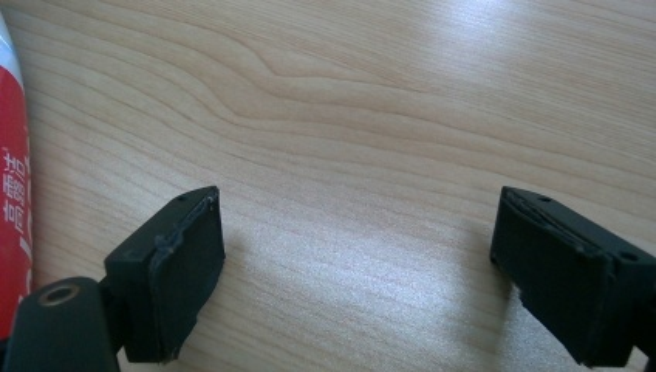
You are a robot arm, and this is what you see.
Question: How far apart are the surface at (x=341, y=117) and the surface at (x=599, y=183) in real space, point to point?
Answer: 9.3 centimetres

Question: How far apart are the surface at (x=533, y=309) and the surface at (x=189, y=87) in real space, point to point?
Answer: 13.7 centimetres

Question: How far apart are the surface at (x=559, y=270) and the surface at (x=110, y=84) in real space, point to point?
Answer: 16.4 centimetres

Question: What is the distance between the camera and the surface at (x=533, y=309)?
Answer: 7.5 centimetres

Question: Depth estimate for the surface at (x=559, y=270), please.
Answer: 6.7 centimetres

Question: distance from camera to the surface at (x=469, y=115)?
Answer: 12.9 centimetres

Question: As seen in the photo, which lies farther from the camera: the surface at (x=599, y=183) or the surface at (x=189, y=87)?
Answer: the surface at (x=189, y=87)

